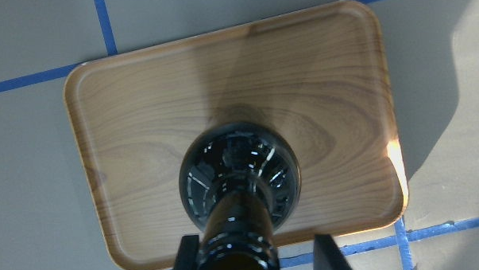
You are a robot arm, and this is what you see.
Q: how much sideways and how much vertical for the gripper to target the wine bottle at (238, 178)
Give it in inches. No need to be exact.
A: left by 0 inches; up by 1 inch
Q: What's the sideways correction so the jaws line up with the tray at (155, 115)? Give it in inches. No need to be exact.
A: left by 3 inches
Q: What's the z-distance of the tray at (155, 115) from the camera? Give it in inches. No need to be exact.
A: approx. 15 inches
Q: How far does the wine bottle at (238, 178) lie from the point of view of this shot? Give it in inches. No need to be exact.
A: approx. 7 inches
